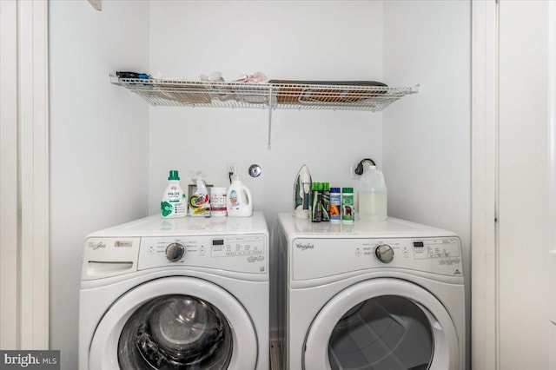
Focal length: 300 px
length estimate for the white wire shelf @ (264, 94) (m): 1.6
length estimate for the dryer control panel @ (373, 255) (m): 0.6
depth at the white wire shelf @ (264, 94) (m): 1.5
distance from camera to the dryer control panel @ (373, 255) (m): 1.1
